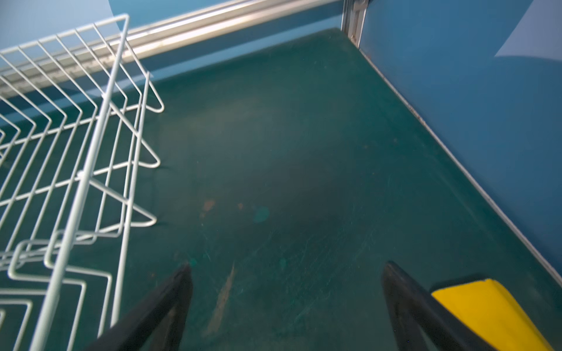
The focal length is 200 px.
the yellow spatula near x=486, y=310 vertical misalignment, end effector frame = down by 0.085 meters
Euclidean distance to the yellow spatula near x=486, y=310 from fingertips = 0.188 meters
